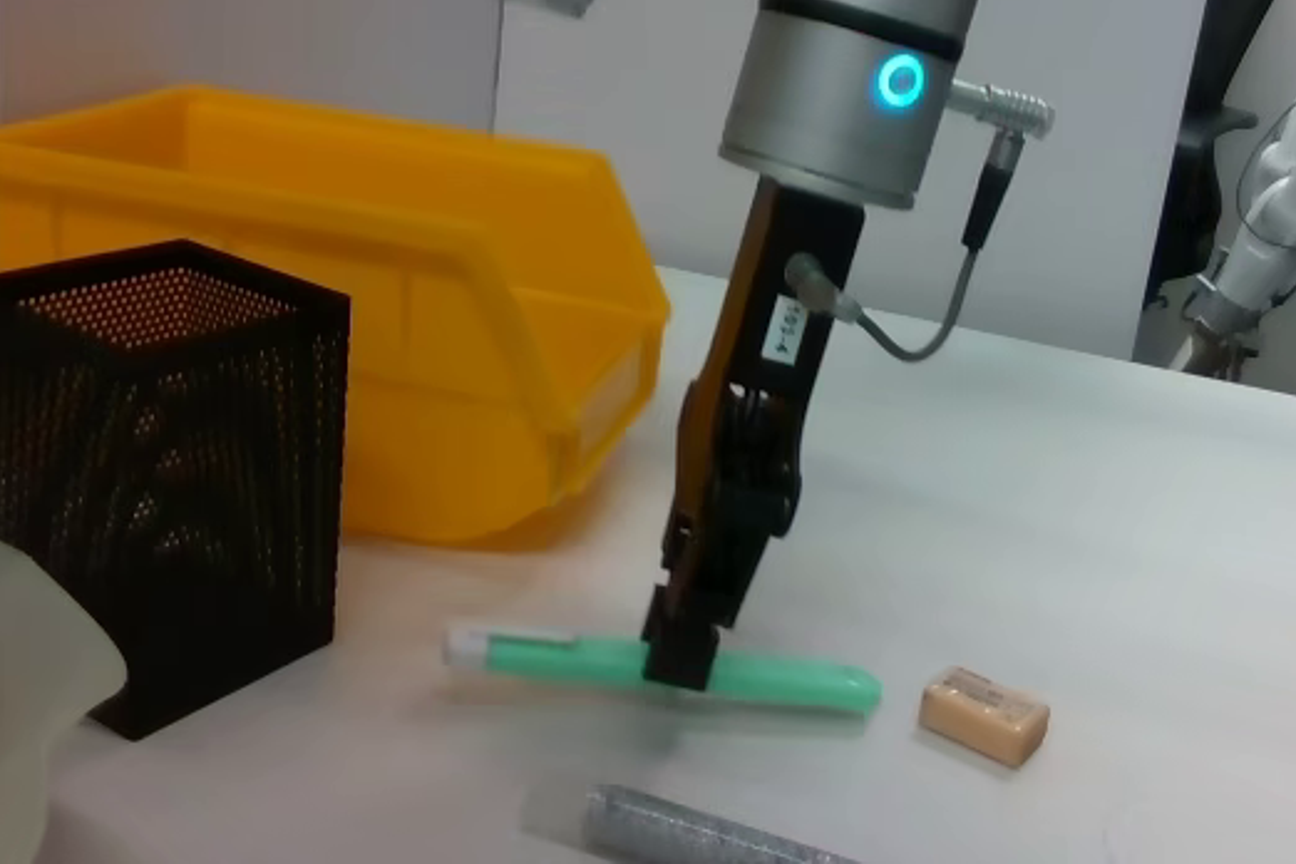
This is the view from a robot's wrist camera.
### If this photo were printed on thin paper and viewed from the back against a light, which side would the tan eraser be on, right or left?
Left

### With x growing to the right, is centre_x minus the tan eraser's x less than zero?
Yes

